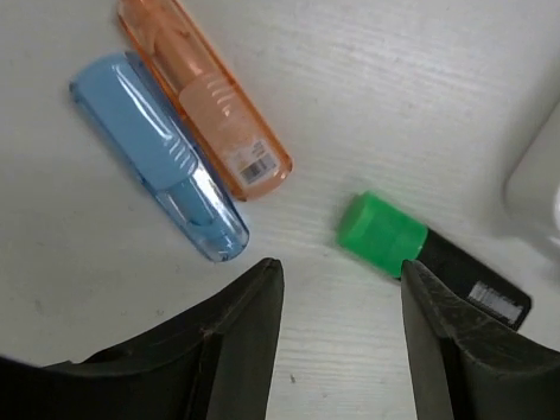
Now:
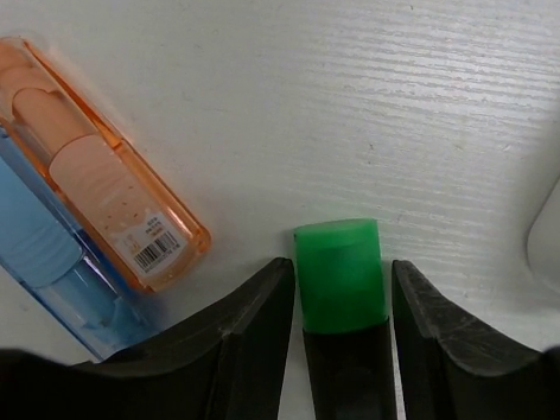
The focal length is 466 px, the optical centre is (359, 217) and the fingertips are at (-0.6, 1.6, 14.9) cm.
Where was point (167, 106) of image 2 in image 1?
[265, 56]
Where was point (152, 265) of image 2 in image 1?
[254, 178]
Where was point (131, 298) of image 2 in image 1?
[228, 204]
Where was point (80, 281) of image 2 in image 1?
[192, 188]
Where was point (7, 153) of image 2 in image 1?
[145, 78]
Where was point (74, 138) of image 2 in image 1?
[202, 73]
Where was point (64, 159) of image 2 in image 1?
[193, 89]
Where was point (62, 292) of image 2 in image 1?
[176, 195]
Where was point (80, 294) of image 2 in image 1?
[190, 198]
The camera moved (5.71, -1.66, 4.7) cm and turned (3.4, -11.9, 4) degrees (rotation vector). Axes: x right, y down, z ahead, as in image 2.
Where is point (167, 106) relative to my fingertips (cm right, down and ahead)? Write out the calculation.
In image 1: (265, 56)
Lens distortion: small
Without the rotation = (265, 56) rotated by (-3.4, 11.9, -4) degrees = (354, 93)
Parallax in x = 354 - 167 = 187 px
Pixels from centre = 354 - 359 = -5 px
Depth = (focal length · move right - pixels from centre · move ahead) / parallax = (466 · 5.71 - (-5) · 4.7) / 187 = (2660.86 - (-23.5)) / 187 = 2684.36 / 187 = 14.4 cm
Right of the camera = (x - centre x) · depth / focal length = (167 - 359) · 14.4 / 466 = -5.9 cm
Down from the camera = (y - centre y) · depth / focal length = (106 - 217) · 14.4 / 466 = -3.4 cm
Offset = (right, down, depth) - fingertips = (-5.9, -3.4, 14.4) - (-0.6, 1.6, 14.9) = (-5.3, -5.0, -0.5) cm
Between the fingers? no
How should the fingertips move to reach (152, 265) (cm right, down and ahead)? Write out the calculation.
In image 1: (254, 178)
Lens distortion: small
Without the rotation = (254, 178) rotated by (-3.4, 11.9, -4) degrees = (351, 210)
Parallax in x = 351 - 152 = 199 px
Pixels from centre = 351 - 359 = -8 px
Depth = (focal length · move right - pixels from centre · move ahead) / parallax = (466 · 5.71 - (-8) · 4.7) / 199 = (2660.86 - (-37.6)) / 199 = 2698.46 / 199 = 13.6 cm
Right of the camera = (x - centre x) · depth / focal length = (152 - 359) · 13.6 / 466 = -6.0 cm
Down from the camera = (y - centre y) · depth / focal length = (265 - 217) · 13.6 / 466 = 1.4 cm
Offset = (right, down, depth) - fingertips = (-6.0, 1.4, 13.6) - (-0.6, 1.6, 14.9) = (-5.4, -0.2, -1.3) cm
Between the fingers? no
